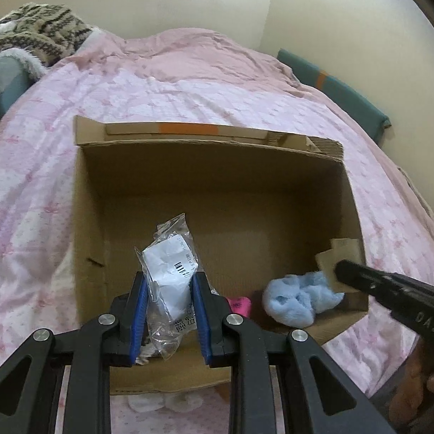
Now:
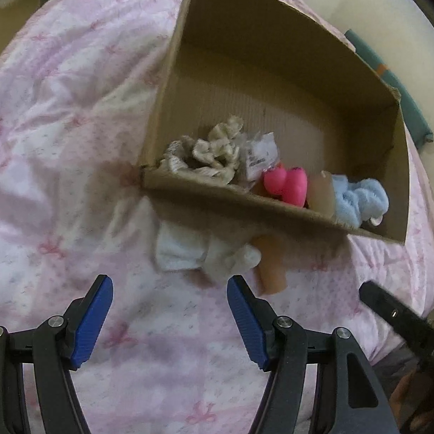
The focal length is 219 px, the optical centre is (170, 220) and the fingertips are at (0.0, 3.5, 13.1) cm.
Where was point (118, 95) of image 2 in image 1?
[67, 268]
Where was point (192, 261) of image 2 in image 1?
[156, 404]
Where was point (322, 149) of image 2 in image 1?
[268, 250]
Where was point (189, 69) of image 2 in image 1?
[116, 231]
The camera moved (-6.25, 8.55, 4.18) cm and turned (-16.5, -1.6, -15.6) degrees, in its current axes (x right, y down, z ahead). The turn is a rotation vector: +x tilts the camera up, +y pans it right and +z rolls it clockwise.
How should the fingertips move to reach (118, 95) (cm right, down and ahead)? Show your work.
Same point in image 1: (67, 268)
Lens distortion: too large to triangulate
Depth by eye ≈ 19.9 cm
Right of the camera ≈ -5.5 cm
Down from the camera ≈ -13.1 cm
Offset = (right, down, depth) − fingertips = (-5.5, -13.1, 19.9) − (0.0, 3.5, 13.1) = (-5.5, -16.6, 6.8) cm
Would closing now pinch that exact spot? no
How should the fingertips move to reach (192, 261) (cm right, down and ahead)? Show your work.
Same point in image 1: (156, 404)
Lens distortion: too large to triangulate
Depth by eye ≈ 15.0 cm
Right of the camera = (x − centre x) × depth / focal length = (192 − 170) × 15.0 / 219 = 1.5 cm
Down from the camera = (y − centre y) × depth / focal length = (261 − 220) × 15.0 / 219 = 2.8 cm
Offset = (right, down, depth) − fingertips = (1.5, 2.8, 15.0) − (0.0, 3.5, 13.1) = (1.5, -0.7, 1.9) cm
Would closing now pinch that exact spot? no
